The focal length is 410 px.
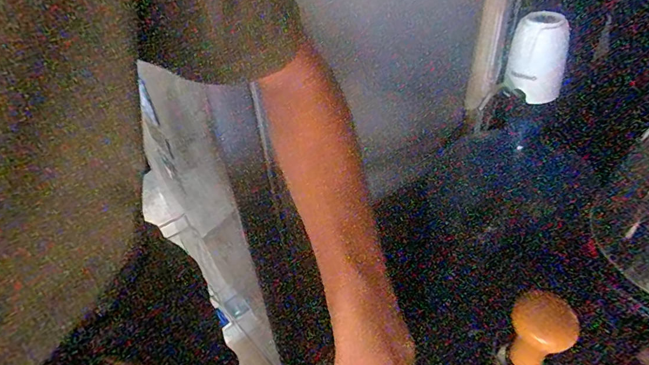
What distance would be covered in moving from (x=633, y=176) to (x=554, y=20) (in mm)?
196

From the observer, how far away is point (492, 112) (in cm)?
54.8

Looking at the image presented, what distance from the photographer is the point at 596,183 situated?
1.404 ft

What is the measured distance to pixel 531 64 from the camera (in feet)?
1.55

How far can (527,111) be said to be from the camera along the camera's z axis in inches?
19.62

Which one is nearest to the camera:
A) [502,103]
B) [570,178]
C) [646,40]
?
[646,40]

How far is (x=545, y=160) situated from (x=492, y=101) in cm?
11.3

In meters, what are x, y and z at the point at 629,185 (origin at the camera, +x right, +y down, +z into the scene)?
(0.327, 0.003, 0.398)

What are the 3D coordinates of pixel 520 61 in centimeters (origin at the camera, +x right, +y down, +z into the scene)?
(25.7, -15.2, 48.8)

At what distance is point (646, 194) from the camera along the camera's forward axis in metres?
0.38

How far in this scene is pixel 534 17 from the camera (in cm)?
46.8

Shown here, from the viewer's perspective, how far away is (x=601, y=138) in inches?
16.38

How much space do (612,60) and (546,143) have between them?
0.12 metres

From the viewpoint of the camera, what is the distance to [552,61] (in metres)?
0.45

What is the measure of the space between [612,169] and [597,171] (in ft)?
0.05

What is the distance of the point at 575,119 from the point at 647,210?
125 mm

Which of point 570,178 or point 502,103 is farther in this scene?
point 502,103

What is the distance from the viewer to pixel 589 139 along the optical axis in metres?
0.43

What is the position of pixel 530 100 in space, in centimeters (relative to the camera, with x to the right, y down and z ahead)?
(27.5, -10.5, 49.8)

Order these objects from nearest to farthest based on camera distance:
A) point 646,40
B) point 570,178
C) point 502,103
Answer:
point 646,40
point 570,178
point 502,103

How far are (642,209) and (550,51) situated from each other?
7.76 inches
